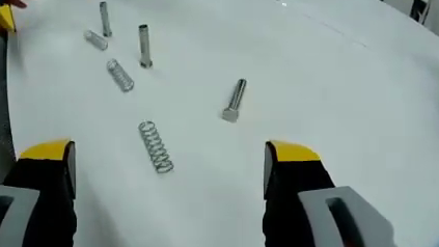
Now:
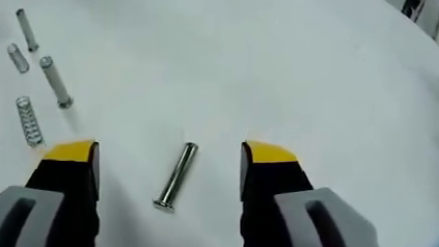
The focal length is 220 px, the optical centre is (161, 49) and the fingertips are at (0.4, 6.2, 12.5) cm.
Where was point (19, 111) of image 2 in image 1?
[109, 70]
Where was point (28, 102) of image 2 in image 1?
[116, 63]
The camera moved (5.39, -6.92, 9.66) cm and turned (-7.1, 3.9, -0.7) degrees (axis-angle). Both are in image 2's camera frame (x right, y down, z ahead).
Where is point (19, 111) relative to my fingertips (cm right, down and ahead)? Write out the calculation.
Match in image 1: (109, 70)
Lens distortion: too large to triangulate
Depth by eye: about 18.2 cm
Right of the camera: about -14.3 cm
Down from the camera: about 6.3 cm
Offset = (right, down, depth) - fingertips = (-14.3, 6.3, 18.2) - (0.4, 6.2, 12.5) = (-14.7, 0.1, 5.7) cm
Would closing now pinch that exact spot? no
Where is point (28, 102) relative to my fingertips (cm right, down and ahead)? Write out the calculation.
Match in image 1: (116, 63)
Lens distortion: too large to triangulate
Depth by eye: about 19.2 cm
Right of the camera: about -13.7 cm
Down from the camera: about 5.4 cm
Offset = (right, down, depth) - fingertips = (-13.7, 5.4, 19.2) - (0.4, 6.2, 12.5) = (-14.1, -0.8, 6.7) cm
Would closing now pinch that exact spot? no
